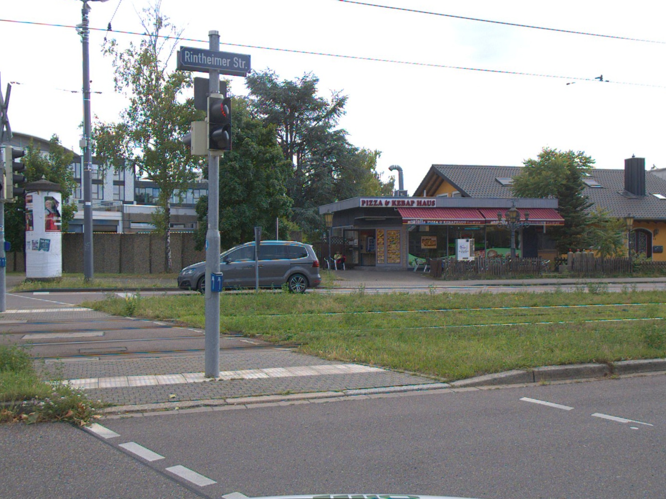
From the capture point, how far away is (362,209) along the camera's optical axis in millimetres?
38179

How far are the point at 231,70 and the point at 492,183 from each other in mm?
42377

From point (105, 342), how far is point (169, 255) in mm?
26406

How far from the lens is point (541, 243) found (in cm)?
4639

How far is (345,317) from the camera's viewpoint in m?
13.2

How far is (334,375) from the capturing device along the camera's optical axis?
7532 millimetres

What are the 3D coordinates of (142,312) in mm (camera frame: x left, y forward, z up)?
(4205, 14792, -1318)

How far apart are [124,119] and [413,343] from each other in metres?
29.7

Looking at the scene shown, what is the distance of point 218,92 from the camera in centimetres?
746

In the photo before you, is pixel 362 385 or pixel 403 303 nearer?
pixel 362 385

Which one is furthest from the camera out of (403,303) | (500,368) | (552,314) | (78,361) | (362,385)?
(403,303)

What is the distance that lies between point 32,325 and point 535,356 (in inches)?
374

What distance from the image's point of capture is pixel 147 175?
35.6 metres

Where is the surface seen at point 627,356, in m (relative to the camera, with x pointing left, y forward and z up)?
(-3.56, 8.14, -1.24)

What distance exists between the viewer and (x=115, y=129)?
112 ft

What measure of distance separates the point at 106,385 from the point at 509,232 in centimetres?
3798

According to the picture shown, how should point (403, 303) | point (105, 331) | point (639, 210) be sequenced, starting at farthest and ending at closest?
point (639, 210), point (403, 303), point (105, 331)

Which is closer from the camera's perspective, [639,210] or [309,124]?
[639,210]

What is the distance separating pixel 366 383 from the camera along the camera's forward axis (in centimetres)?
704

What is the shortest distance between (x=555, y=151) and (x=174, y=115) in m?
22.3

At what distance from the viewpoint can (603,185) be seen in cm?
4989

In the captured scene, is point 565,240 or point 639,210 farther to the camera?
point 639,210

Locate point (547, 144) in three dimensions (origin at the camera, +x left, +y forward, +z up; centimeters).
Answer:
(-1282, 4028, 599)
